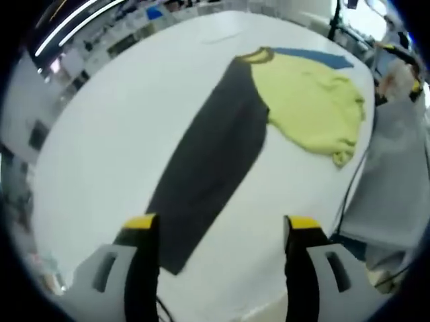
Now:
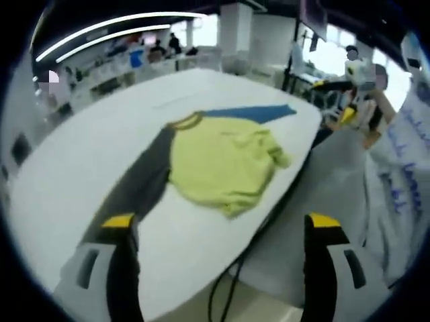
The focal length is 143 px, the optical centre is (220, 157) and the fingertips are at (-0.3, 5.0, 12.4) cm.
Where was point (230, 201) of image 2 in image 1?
[341, 149]
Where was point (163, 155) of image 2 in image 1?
[249, 91]
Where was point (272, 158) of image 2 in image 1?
[357, 108]
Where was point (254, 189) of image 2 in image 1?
[355, 138]
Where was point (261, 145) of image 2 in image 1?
[348, 93]
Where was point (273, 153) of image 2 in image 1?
[358, 103]
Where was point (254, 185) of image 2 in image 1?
[355, 134]
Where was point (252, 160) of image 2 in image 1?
[344, 107]
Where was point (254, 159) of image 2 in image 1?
[346, 106]
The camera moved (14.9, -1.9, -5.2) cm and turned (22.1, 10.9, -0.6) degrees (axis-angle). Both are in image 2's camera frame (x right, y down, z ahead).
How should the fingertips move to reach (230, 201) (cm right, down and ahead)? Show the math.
Match in image 1: (341, 149)
Lens distortion: too large to triangulate
Depth by eye ≈ 26.7 cm
Right of the camera ≈ 1.9 cm
Down from the camera ≈ 8.4 cm
From the fingertips = (right, down, depth) - fingertips = (1.9, 8.4, 26.7) - (-0.3, 5.0, 12.4) = (2.2, 3.4, 14.3) cm
Between the fingers? no
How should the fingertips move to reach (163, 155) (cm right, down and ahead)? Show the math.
Match in image 1: (249, 91)
Lens distortion: too large to triangulate
Depth by eye ≈ 34.6 cm
Right of the camera ≈ -14.5 cm
Down from the camera ≈ -0.4 cm
From the fingertips = (right, down, depth) - fingertips = (-14.5, -0.4, 34.6) - (-0.3, 5.0, 12.4) = (-14.2, -5.4, 22.2) cm
Between the fingers? no
